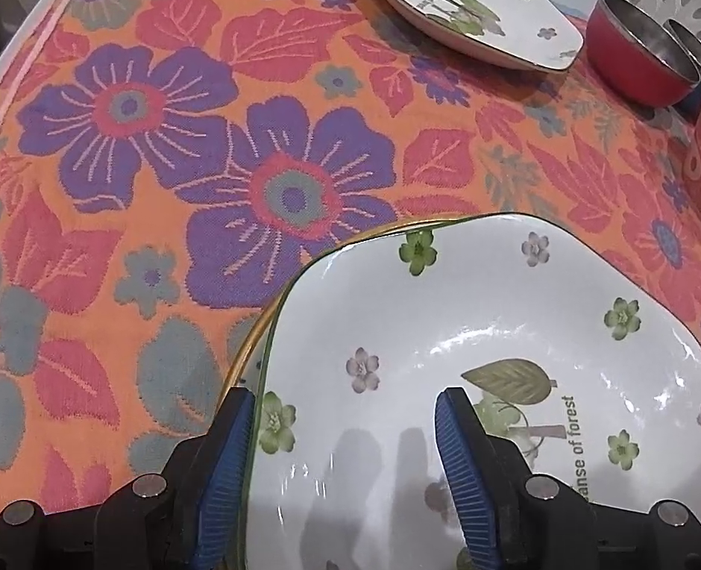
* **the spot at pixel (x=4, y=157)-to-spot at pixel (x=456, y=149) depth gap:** 75 mm.
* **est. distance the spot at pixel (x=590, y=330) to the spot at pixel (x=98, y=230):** 206 mm.
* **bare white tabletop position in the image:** Not in the image.
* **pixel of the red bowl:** (x=640, y=58)
